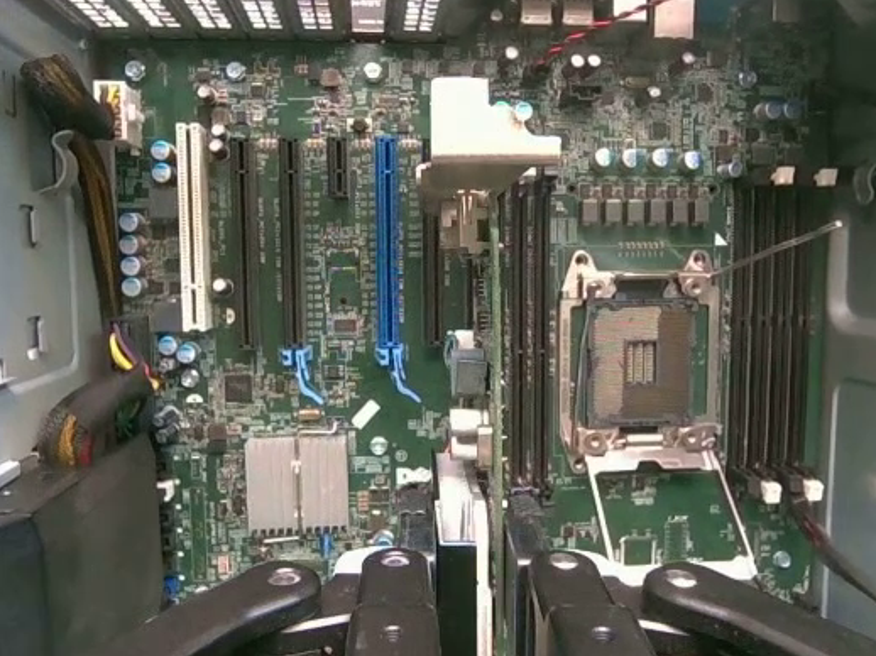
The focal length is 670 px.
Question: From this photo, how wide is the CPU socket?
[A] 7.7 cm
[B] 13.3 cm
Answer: A

